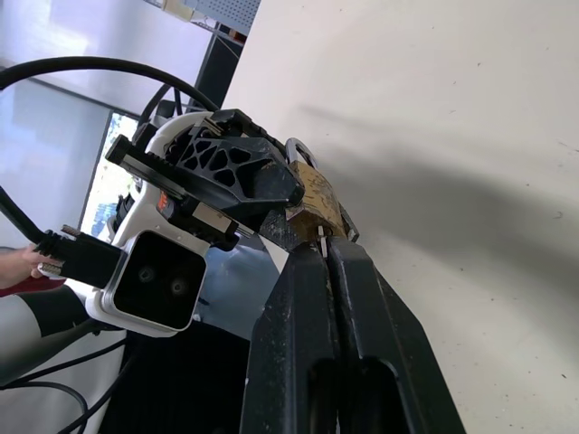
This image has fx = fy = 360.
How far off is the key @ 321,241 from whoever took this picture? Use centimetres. 9.7 centimetres.
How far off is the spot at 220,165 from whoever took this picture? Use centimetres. 12.8 centimetres.
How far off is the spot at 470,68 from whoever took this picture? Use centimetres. 19.1 centimetres.
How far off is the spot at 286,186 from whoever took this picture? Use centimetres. 10.5 centimetres.
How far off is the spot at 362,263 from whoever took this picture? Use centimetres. 7.5 centimetres.
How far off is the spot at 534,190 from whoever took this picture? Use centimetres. 14.7 centimetres.
